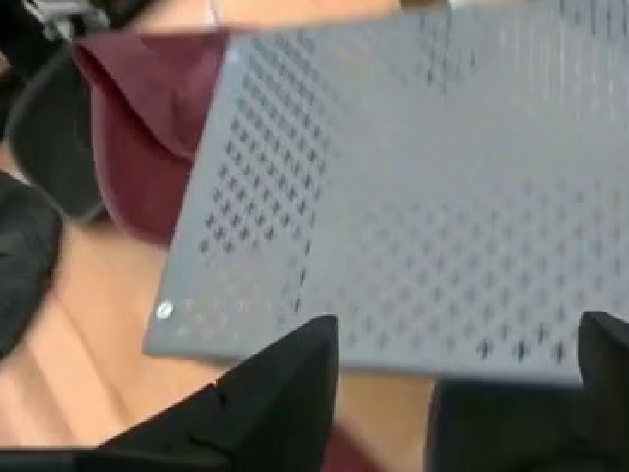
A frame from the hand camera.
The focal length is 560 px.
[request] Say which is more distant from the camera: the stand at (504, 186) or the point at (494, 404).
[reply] The point at (494, 404)
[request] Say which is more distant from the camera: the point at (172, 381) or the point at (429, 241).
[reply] The point at (172, 381)
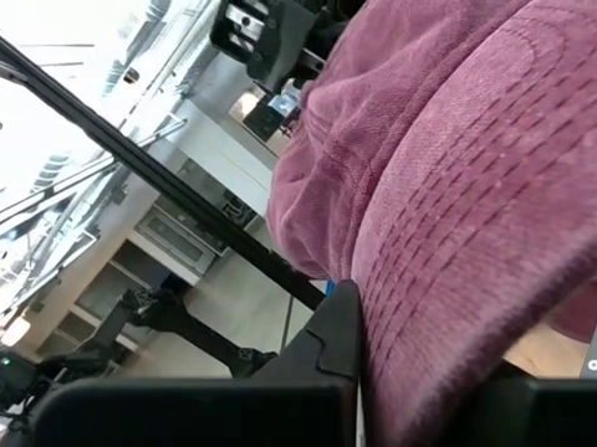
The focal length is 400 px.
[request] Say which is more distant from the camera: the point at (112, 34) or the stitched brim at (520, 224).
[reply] The point at (112, 34)
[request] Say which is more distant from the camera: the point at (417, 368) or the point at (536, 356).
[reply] The point at (536, 356)
